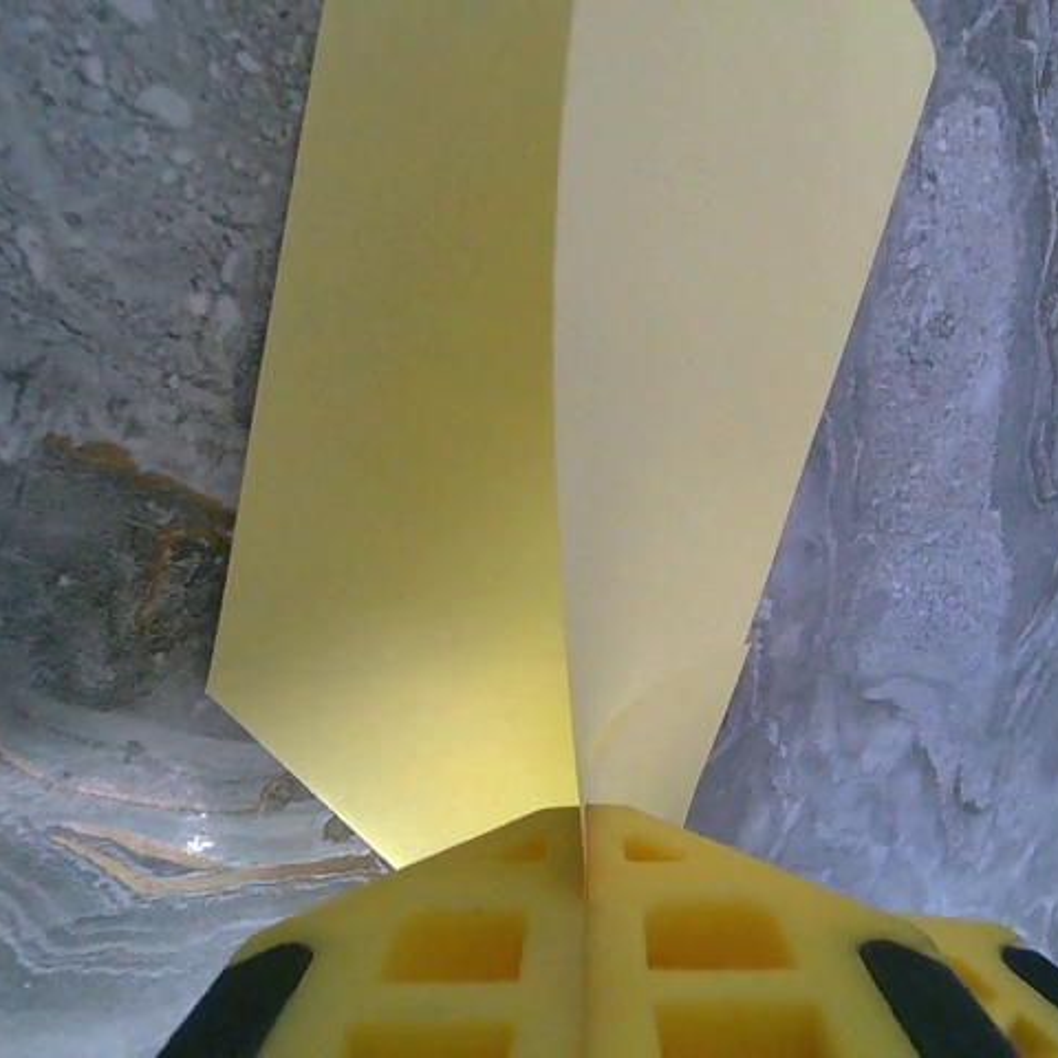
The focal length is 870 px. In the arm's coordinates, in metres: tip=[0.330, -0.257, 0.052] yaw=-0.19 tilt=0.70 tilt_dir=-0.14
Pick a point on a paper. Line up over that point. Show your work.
Paper: pixel (585, 230)
Where the gripper would land: (428, 721)
Offset right in the image ≈ 0.026 m
Offset up in the image ≈ 0.061 m
Image right, in the arm's axes = (cos(yaw), sin(yaw)) = (cos(-0.19), sin(-0.19)) = (0.982, -0.189)
Image up, in the arm's axes = (-sin(yaw), cos(yaw)) = (0.189, 0.982)
Move = offset right × image right + offset up × image up = 0.026 × (0.982, -0.189) + 0.061 × (0.189, 0.982) = (0.037, 0.055) m
Target = tip + move = (0.330, -0.257) + (0.037, 0.055) = (0.367, -0.202) m
Distance to move = √(0.037² + 0.055²) = 0.066 m
Already lined up (within 0.02 m)? 0.066 ≥ 0.02, so no
